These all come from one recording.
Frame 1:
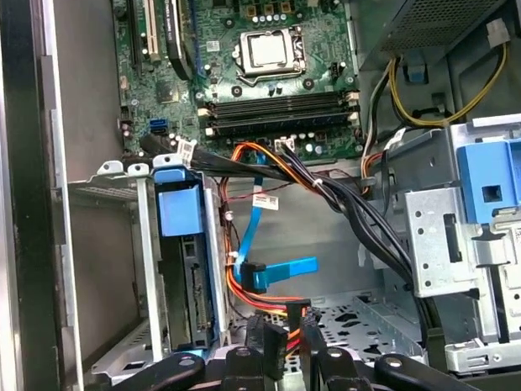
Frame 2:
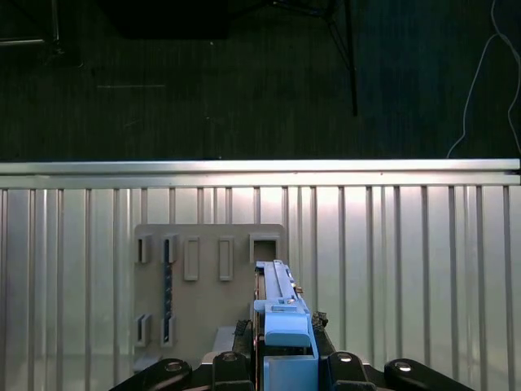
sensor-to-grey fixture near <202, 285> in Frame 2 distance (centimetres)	43.9
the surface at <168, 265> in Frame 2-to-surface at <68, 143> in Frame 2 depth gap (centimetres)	82.8
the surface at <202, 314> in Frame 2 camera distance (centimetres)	44.0
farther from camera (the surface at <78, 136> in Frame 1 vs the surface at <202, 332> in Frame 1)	surface at <78, 136> in Frame 1
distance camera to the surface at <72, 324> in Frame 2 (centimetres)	44.5
